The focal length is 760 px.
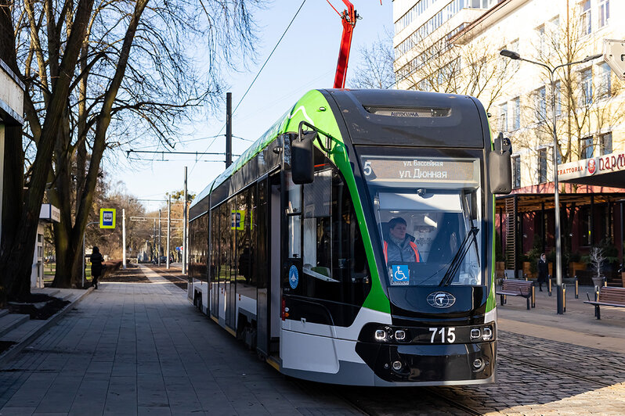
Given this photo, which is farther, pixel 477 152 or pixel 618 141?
pixel 618 141

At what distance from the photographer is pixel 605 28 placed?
37.2 meters

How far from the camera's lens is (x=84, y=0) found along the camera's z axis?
18.1 metres

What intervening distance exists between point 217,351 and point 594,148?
103ft

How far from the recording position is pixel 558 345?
44.3 feet

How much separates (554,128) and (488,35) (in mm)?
26561

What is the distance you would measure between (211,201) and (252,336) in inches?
254

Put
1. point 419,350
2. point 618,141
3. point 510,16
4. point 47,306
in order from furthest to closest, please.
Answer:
point 510,16 → point 618,141 → point 47,306 → point 419,350

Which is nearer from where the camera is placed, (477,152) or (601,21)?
(477,152)

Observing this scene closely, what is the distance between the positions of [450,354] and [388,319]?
0.69 meters

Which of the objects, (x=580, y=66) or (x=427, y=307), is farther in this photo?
(x=580, y=66)

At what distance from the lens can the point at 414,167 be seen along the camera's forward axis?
7926 mm

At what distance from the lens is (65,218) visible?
29.7 metres

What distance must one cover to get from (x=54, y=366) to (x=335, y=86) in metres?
6.94

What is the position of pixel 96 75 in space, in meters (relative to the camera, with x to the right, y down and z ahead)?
(-7.38, -4.54, 26.11)

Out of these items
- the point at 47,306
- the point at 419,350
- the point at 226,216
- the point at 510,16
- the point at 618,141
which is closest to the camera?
the point at 419,350

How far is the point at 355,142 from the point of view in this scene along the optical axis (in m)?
7.95

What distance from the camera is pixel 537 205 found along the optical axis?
4200 cm

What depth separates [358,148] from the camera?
794 cm

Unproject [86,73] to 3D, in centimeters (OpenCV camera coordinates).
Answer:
(-748, -445, 2530)

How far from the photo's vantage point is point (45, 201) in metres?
48.8

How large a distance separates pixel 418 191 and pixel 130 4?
18.2 meters

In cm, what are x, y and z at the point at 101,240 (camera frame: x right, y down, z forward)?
(-1843, 284, 6669)
